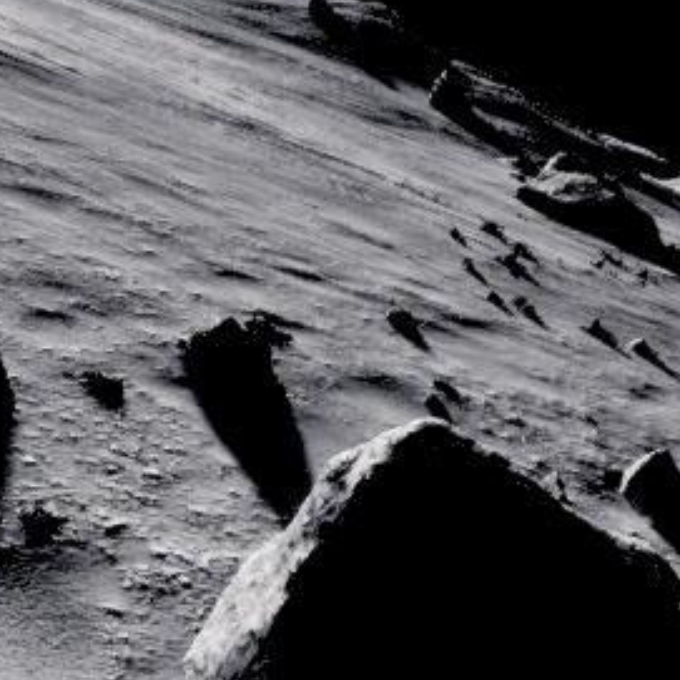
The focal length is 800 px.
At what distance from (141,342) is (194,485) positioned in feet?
5.95

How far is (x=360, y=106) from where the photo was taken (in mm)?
48305

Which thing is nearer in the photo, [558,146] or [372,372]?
[372,372]

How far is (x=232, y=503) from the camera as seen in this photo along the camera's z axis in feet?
13.8

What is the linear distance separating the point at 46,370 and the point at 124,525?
5.06 feet

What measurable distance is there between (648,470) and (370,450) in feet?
14.5

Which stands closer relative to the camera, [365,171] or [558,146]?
[365,171]

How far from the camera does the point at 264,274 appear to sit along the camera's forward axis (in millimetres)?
8581

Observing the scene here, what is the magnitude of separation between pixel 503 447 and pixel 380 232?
752cm

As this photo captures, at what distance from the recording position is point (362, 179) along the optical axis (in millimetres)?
19247

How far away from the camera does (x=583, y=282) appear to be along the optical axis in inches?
684

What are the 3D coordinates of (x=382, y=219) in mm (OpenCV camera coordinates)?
(754, -2124, 14812)

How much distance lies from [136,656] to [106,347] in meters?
2.89

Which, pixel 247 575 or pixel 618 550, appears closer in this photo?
pixel 618 550

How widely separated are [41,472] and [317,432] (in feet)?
6.89

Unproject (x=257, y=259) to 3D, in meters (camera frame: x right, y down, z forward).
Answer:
(-0.93, -0.86, 9.03)

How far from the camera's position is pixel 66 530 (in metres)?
3.46

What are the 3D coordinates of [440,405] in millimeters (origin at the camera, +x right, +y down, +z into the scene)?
(825, 563, 6652)

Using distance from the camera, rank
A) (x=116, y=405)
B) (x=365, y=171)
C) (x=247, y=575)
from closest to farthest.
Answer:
(x=247, y=575)
(x=116, y=405)
(x=365, y=171)

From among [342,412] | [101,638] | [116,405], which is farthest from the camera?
[342,412]

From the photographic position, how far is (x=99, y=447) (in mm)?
4208

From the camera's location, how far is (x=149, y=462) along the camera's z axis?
4.26 metres

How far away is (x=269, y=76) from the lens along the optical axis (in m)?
44.6
